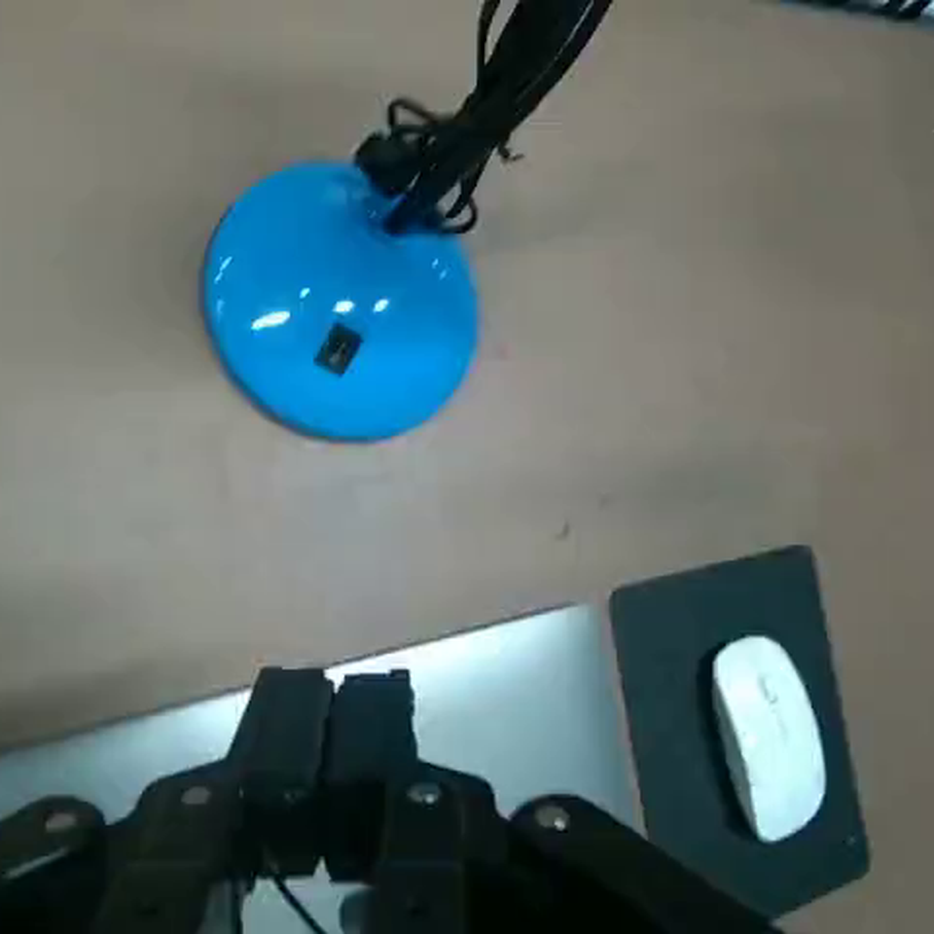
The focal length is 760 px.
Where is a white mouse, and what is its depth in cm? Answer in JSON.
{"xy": [767, 720], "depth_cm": 42.0}
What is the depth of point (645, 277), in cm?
45.1
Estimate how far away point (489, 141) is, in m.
0.281
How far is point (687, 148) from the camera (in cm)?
47.5
